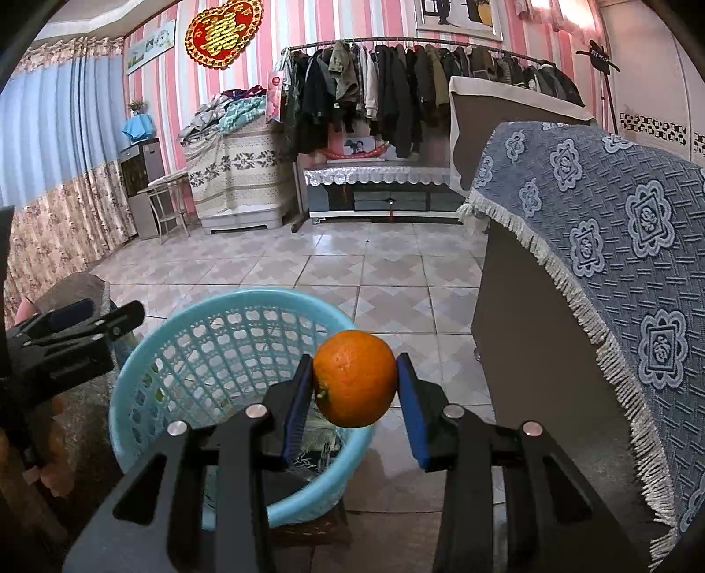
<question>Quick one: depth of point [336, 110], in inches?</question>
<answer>I'd say 57.8 inches.</answer>
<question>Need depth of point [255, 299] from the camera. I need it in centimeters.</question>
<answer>Approximately 29.5 centimeters.</answer>
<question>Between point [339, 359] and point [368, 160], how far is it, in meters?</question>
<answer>Looks like 2.046 meters.</answer>
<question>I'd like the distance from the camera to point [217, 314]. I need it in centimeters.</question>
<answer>Around 29.0 centimeters.</answer>
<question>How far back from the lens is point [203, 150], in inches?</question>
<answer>Close to 62.3 inches.</answer>
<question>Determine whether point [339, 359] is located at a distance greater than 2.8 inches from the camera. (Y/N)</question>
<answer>Y</answer>
